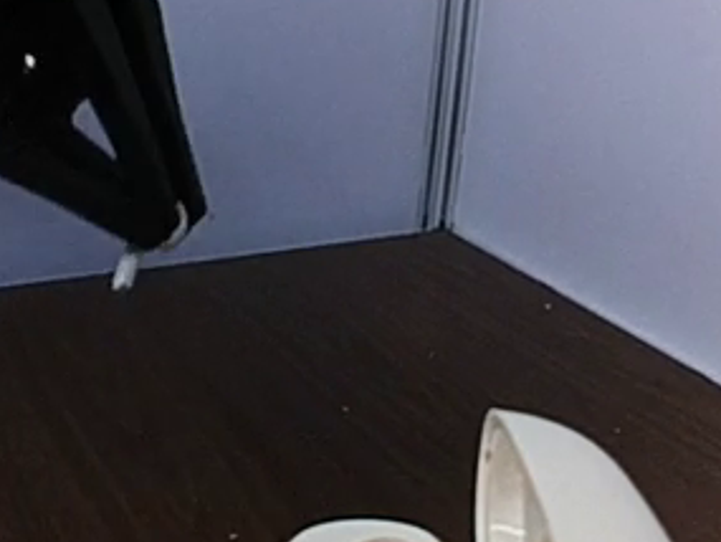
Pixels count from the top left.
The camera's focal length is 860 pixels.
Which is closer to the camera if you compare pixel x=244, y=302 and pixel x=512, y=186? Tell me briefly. Pixel x=244, y=302, by the look of it.
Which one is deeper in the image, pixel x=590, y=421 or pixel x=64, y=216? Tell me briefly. Pixel x=64, y=216.
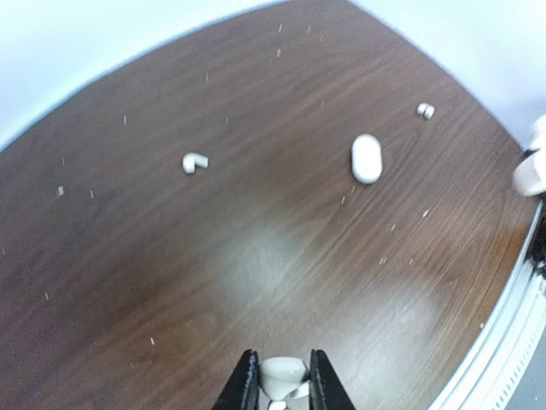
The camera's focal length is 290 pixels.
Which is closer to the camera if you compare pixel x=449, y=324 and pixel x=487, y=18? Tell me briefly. Pixel x=449, y=324, by the look of it.
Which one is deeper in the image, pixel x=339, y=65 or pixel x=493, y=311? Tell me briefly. Pixel x=339, y=65.
